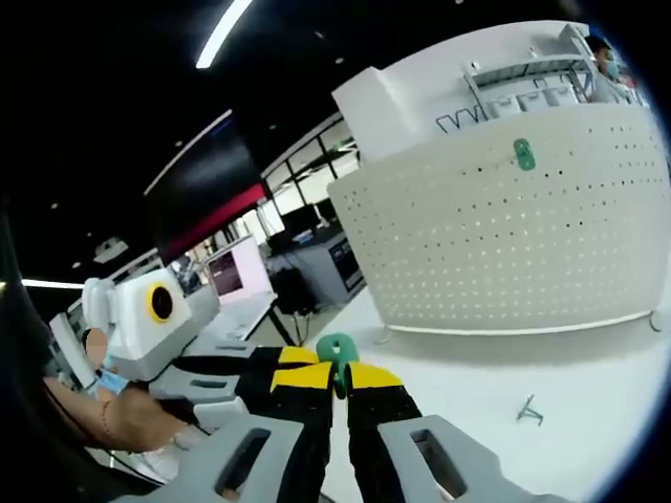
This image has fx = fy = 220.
- What is the distance between the camera and the pegboard at (503, 252)? Round it.
- Roughly 11 in
- What is the distance between the camera and point (510, 254)? Round it.
- Roughly 11 in
- What is the distance between the camera and point (459, 188)? Round it.
- Roughly 11 in
- What is the distance between the camera and point (159, 279)? Round it.
- Roughly 5 in
